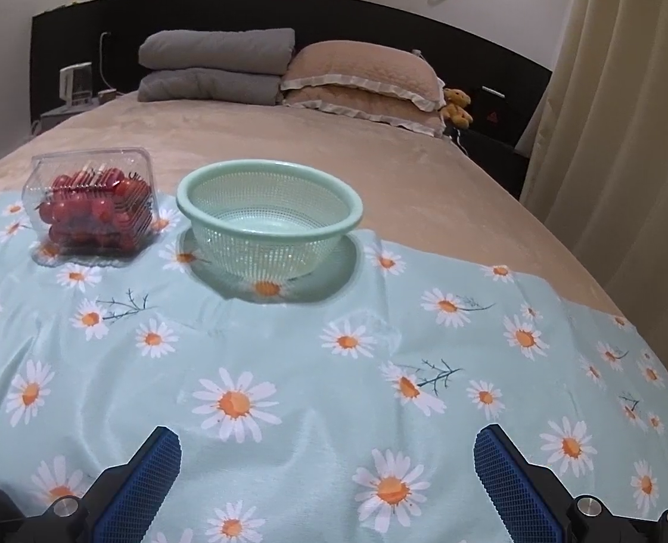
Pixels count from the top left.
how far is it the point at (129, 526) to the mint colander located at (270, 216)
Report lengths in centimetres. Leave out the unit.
46.2
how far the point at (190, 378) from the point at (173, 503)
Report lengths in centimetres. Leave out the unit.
10.1
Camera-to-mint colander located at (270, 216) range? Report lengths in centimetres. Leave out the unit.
50.1
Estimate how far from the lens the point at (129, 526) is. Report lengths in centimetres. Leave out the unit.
6.1
